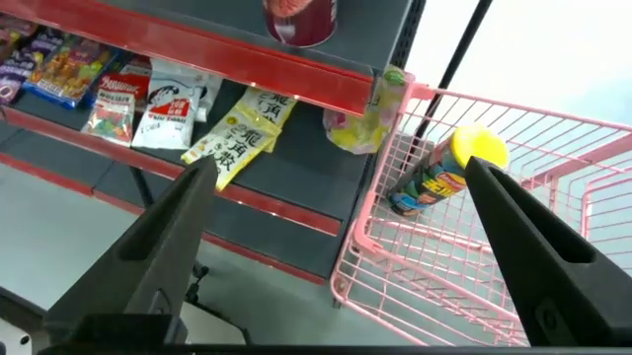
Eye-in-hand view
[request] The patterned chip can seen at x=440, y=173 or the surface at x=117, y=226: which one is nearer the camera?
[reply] patterned chip can seen at x=440, y=173
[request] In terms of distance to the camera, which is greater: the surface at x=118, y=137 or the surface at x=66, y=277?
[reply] surface at x=66, y=277
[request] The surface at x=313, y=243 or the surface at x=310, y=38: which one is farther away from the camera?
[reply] surface at x=313, y=243
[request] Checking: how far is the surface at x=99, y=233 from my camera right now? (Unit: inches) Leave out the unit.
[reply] 46.3
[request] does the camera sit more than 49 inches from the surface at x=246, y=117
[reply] no
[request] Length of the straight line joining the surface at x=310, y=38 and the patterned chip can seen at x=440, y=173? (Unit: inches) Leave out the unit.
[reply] 9.8
